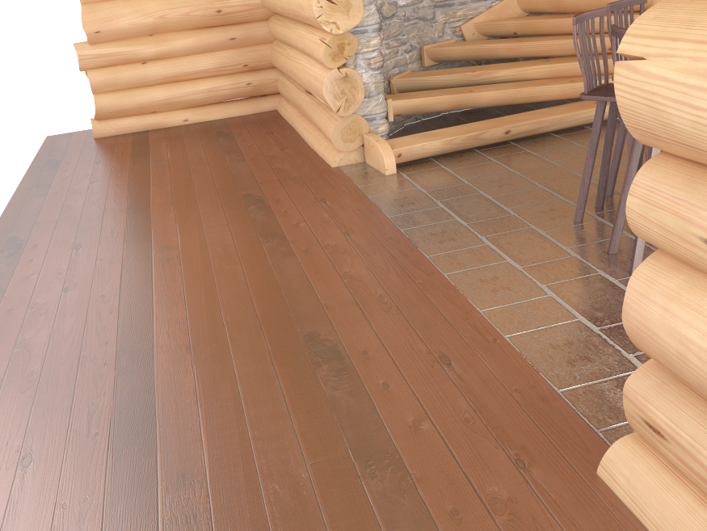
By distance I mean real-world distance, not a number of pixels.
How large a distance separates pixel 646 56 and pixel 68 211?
214 inches

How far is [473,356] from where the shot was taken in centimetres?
346

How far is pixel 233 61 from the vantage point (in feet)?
29.7

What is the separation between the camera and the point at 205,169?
7086 millimetres

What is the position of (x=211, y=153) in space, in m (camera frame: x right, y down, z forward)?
(-1.52, -1.20, 7.65)

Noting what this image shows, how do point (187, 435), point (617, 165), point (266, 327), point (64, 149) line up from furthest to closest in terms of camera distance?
point (64, 149) → point (617, 165) → point (266, 327) → point (187, 435)

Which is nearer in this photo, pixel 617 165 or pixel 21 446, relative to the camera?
pixel 21 446

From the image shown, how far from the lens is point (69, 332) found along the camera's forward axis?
415cm

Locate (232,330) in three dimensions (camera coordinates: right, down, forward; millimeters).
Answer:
(-672, 363, 3958)

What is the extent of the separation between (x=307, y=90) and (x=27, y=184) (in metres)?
3.01

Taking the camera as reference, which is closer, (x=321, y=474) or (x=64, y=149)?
(x=321, y=474)

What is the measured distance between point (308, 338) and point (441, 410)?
3.16 ft

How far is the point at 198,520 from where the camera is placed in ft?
8.64

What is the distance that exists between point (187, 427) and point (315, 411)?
572 millimetres

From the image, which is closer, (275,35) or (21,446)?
(21,446)

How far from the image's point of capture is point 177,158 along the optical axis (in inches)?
300

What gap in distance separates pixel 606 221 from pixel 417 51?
144 inches

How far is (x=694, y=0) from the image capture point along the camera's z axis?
6.60ft

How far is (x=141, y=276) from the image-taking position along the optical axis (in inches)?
189

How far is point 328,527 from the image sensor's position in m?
2.54

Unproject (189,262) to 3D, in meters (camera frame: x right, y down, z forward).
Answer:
(-1.13, -0.02, 4.93)

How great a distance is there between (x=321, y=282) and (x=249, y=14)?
18.2 ft

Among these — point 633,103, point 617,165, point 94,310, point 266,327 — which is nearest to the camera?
point 633,103
